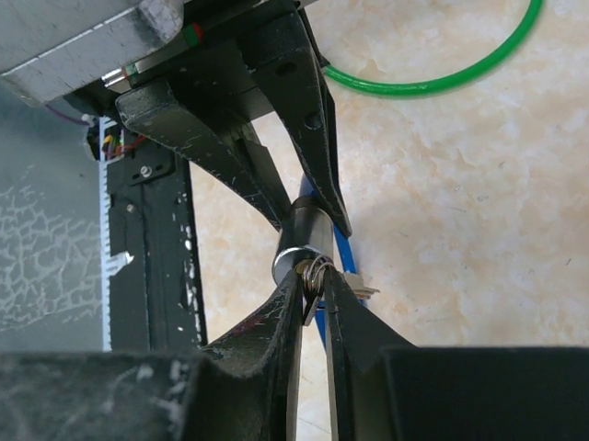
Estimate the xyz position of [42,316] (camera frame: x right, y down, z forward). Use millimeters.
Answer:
(-315, 121, 522)

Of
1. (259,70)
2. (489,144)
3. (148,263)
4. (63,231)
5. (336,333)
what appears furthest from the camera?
(63,231)

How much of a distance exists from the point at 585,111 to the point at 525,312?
19.8cm

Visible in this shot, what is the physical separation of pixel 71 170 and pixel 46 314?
0.642ft

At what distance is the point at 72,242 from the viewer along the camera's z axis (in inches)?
21.18

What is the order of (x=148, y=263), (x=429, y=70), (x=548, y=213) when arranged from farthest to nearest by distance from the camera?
1. (x=148, y=263)
2. (x=429, y=70)
3. (x=548, y=213)

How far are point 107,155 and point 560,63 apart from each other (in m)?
0.554

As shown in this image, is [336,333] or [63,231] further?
[63,231]

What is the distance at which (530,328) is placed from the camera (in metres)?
0.322

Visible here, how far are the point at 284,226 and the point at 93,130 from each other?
51.0 centimetres

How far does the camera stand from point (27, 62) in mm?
85

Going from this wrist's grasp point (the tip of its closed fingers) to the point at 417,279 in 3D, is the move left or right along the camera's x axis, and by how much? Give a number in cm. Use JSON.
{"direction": "right", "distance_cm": 10.8}

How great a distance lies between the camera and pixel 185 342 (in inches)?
17.43

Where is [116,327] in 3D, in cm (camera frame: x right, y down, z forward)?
(-20.5, 12.4, 47.5)

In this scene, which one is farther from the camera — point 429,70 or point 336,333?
point 429,70

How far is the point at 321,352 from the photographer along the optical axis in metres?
0.385

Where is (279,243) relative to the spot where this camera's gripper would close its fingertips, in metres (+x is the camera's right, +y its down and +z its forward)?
(-0.014, -0.012, 0.019)

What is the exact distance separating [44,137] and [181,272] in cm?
33.5

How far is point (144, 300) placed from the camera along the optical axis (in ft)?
1.546

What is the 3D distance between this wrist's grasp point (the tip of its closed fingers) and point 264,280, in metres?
0.286

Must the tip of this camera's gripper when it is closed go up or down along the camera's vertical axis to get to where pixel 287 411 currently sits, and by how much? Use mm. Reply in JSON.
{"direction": "down", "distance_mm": 19}

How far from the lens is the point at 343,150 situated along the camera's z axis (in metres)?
0.434

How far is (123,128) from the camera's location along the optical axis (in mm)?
554

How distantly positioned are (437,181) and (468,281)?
10.2cm

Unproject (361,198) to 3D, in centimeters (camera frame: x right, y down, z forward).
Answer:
(7.0, -2.3, 41.1)

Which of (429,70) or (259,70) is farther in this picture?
(429,70)

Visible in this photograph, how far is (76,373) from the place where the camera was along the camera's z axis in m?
0.034
